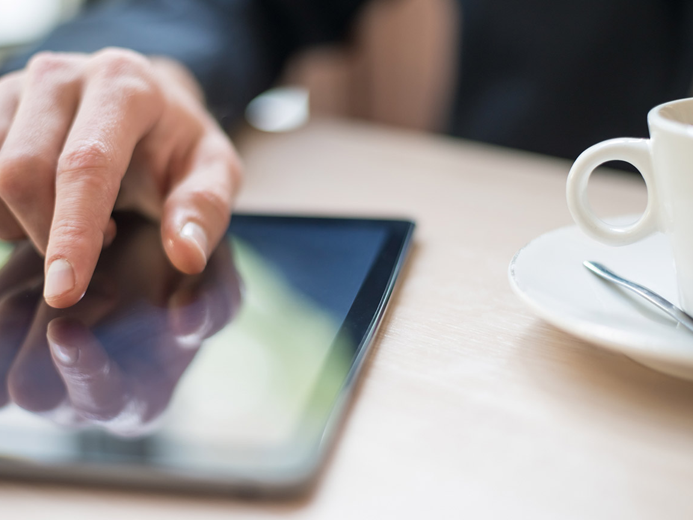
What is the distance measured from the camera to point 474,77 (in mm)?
1025

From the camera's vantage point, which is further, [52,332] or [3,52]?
[3,52]

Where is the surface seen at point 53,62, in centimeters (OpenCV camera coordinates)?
(-20, -13, 44)

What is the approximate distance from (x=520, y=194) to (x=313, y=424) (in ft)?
1.29

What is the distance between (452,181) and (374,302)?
30cm

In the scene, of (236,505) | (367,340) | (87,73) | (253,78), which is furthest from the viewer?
(253,78)

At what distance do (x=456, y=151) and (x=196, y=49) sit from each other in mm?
301

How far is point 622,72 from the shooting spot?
91 centimetres

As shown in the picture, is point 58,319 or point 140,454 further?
point 58,319

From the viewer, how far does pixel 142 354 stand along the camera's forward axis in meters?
0.30

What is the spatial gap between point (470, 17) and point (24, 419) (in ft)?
2.93

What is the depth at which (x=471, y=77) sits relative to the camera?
40.4 inches

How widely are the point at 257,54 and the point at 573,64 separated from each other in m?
0.42

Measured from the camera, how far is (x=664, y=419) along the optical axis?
0.28 meters

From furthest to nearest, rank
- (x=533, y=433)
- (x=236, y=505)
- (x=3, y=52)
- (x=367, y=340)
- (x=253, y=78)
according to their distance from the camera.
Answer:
1. (x=3, y=52)
2. (x=253, y=78)
3. (x=367, y=340)
4. (x=533, y=433)
5. (x=236, y=505)

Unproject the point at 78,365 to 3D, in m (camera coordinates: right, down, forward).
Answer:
(-0.12, 0.05, 0.29)

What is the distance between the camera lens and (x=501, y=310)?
1.22 ft

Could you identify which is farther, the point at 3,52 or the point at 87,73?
the point at 3,52

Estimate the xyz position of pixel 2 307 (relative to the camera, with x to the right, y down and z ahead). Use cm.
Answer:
(-19, 3, 35)

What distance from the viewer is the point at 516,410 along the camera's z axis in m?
0.28

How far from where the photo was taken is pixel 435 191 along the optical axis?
61 centimetres

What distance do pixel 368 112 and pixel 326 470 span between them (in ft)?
4.78

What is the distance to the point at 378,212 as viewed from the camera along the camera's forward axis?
56 centimetres
